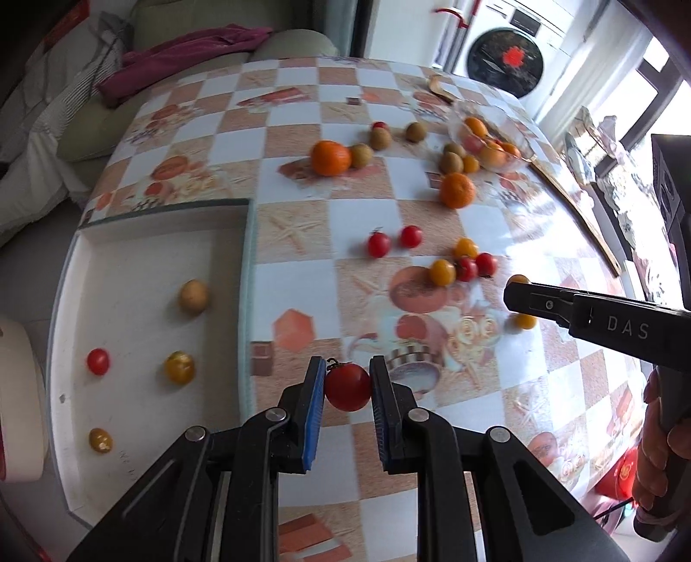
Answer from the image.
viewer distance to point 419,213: 24.1 centimeters
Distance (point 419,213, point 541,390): 21.0 centimeters
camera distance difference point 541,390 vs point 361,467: 3.3 centimeters
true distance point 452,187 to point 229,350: 23.8 centimeters
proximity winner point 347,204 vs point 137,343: point 137,343
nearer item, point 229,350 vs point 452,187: point 229,350
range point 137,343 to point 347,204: 22.0 centimeters
